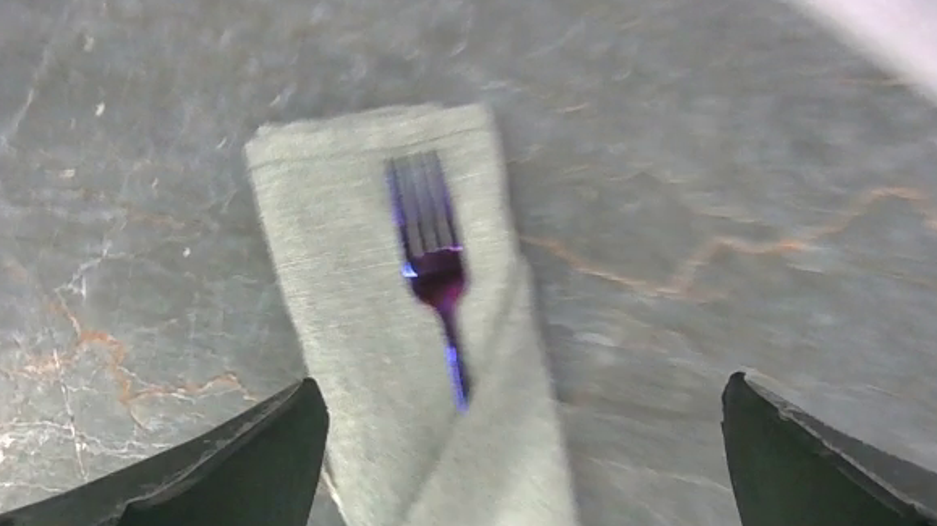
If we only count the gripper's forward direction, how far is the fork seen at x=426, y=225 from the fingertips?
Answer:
It's 0.133 m.
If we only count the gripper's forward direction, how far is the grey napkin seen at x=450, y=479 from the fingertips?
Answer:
It's 0.047 m.
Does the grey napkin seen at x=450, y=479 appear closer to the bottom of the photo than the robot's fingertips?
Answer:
Yes.
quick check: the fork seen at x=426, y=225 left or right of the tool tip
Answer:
The fork seen at x=426, y=225? left.
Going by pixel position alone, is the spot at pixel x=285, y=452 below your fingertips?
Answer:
Yes.
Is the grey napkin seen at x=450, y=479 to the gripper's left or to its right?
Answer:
Hmm, left.
